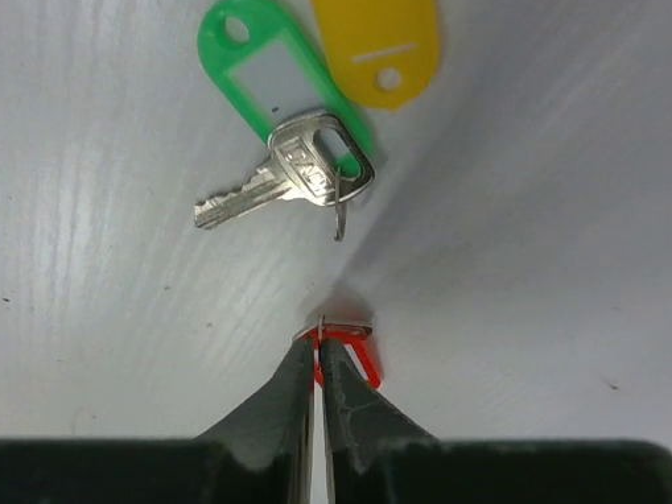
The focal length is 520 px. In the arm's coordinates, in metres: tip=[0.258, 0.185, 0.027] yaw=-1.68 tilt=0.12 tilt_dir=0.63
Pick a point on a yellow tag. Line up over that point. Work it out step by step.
Yellow tag: pixel (375, 16)
Spot straight below the gripper: (323, 301)
Gap right in the picture ≈ 0.010 m
Gap up in the picture ≈ 0.086 m
Picture right, in the arm's axes = (cos(yaw), sin(yaw)) = (cos(-1.68), sin(-1.68)) = (-0.109, -0.994)
Picture up, in the arm's axes = (-sin(yaw), cos(yaw)) = (0.994, -0.109)
Move = gap right × picture right + gap up × picture up = 0.010 × (-0.109, -0.994) + 0.086 × (0.994, -0.109) = (0.084, -0.019) m
Target = tip + move = (0.258, 0.185) + (0.084, -0.019) = (0.342, 0.166) m
Distance to move = √(0.084² + (-0.019)²) = 0.086 m
Lined up already (within 0.02 m)? 0.086 ≥ 0.02, so no
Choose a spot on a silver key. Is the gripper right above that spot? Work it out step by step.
Silver key: pixel (296, 172)
Spot straight below the gripper: (323, 301)
Gap right in the picture ≈ -0.006 m
Gap up in the picture ≈ 0.050 m
Picture right, in the arm's axes = (cos(yaw), sin(yaw)) = (cos(-1.68), sin(-1.68)) = (-0.109, -0.994)
Picture up, in the arm's axes = (-sin(yaw), cos(yaw)) = (0.994, -0.109)
Move = gap right × picture right + gap up × picture up = -0.006 × (-0.109, -0.994) + 0.050 × (0.994, -0.109) = (0.050, 0.001) m
Target = tip + move = (0.258, 0.185) + (0.050, 0.001) = (0.308, 0.186) m
Distance to move = √(0.050² + 0.001²) = 0.050 m
Lined up (within 0.02 m)? 0.050 ≥ 0.02, so no
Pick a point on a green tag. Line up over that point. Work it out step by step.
Green tag: pixel (267, 70)
Spot straight below the gripper: (323, 301)
Gap right in the picture ≈ -0.012 m
Gap up in the picture ≈ 0.073 m
Picture right, in the arm's axes = (cos(yaw), sin(yaw)) = (cos(-1.68), sin(-1.68)) = (-0.109, -0.994)
Picture up, in the arm's axes = (-sin(yaw), cos(yaw)) = (0.994, -0.109)
Move = gap right × picture right + gap up × picture up = -0.012 × (-0.109, -0.994) + 0.073 × (0.994, -0.109) = (0.074, 0.004) m
Target = tip + move = (0.258, 0.185) + (0.074, 0.004) = (0.332, 0.189) m
Distance to move = √(0.074² + 0.004²) = 0.074 m
Lined up already (within 0.02 m)? 0.074 ≥ 0.02, so no
